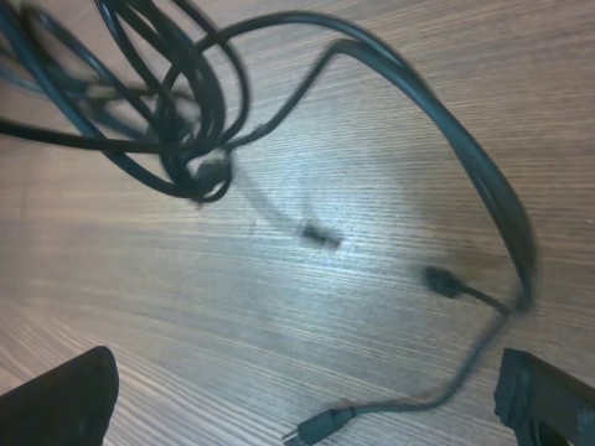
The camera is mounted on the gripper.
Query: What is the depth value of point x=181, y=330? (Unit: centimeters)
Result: about 34.7 centimeters
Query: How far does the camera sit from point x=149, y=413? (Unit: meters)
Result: about 0.361 meters
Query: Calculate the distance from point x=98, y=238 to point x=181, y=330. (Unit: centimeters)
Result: about 17.8 centimeters
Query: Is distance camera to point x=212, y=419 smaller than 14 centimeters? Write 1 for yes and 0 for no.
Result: 0
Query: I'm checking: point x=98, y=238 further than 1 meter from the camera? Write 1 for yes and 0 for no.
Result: 0
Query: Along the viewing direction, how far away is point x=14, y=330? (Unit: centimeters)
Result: about 56.8 centimeters
